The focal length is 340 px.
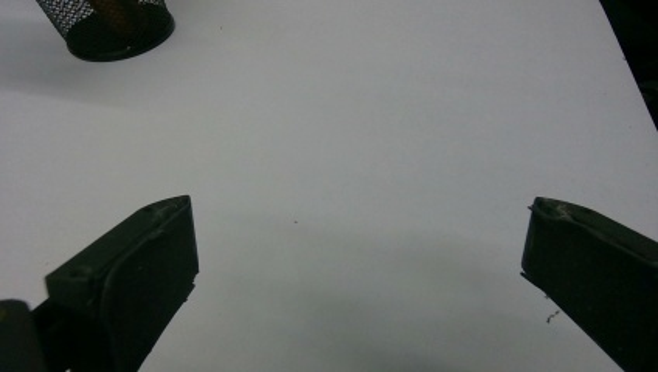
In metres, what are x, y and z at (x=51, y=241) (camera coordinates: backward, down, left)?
(-0.157, 0.026, 0.129)

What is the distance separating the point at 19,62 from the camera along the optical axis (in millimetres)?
255

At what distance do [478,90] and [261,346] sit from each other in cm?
19.0

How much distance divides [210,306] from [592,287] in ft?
0.408

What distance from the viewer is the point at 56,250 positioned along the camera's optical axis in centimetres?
15.3

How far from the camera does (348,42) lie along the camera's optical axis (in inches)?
9.97

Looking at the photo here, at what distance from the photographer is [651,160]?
0.170 meters

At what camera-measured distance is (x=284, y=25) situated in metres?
0.274

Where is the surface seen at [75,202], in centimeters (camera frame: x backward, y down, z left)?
(-17.0, 0.9, 12.9)

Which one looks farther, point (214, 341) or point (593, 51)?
point (593, 51)

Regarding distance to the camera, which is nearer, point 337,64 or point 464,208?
point 464,208

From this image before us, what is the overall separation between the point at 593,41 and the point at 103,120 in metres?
0.338

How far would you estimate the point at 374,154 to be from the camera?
0.182 m

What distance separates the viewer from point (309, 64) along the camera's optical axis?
0.777 ft

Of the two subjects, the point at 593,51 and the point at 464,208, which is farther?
the point at 593,51

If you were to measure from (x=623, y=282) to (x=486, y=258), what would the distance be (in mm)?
81

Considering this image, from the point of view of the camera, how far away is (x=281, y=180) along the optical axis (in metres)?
0.173
